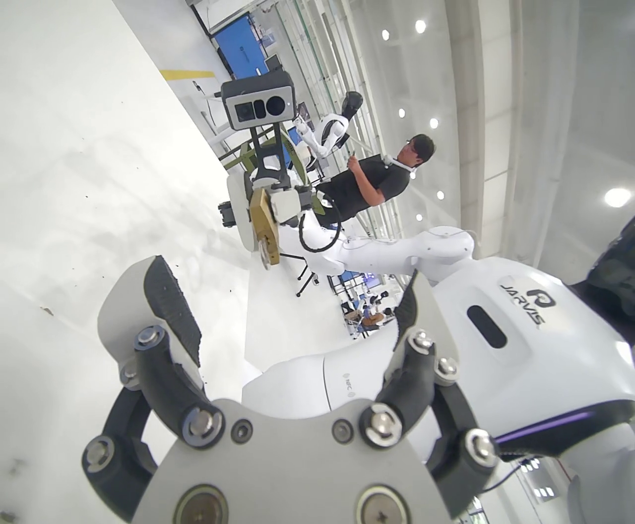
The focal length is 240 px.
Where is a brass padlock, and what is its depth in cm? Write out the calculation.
Pixel: (260, 218)
Edges: (256, 191), (276, 264)
Apparent span = √((276 − 256)² + (264 − 191)²) = 76 px
True span ≈ 5.1 cm
Depth = focal length × true span / apparent span = 240 × 5.1 / 76 = 16.1 cm
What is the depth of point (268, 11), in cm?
413.2
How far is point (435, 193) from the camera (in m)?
4.892
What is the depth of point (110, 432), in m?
0.066
